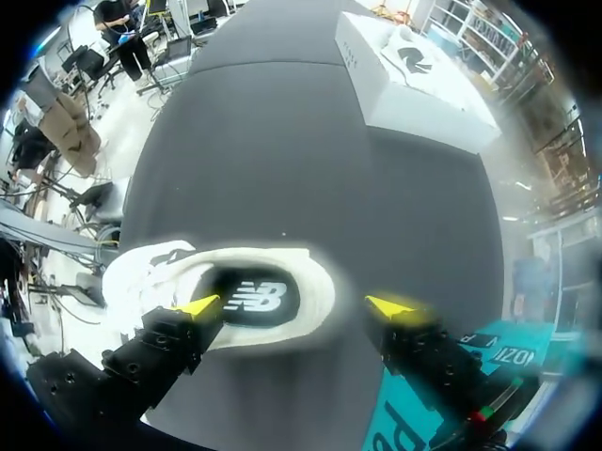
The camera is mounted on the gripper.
Between the point at column 340, row 371 and the point at column 314, row 68, which is at greater depth?
=> point at column 314, row 68
Say whether the point at column 429, row 280 is located less than 10 centimeters from the camera that shot this. True or false?
=> False
Estimate the distance from the camera to the point at column 388, row 267. I need it in cm.
=> 22.5
How far from the camera would you say the point at column 284, row 261 is? I need it in cm.
=> 13.7
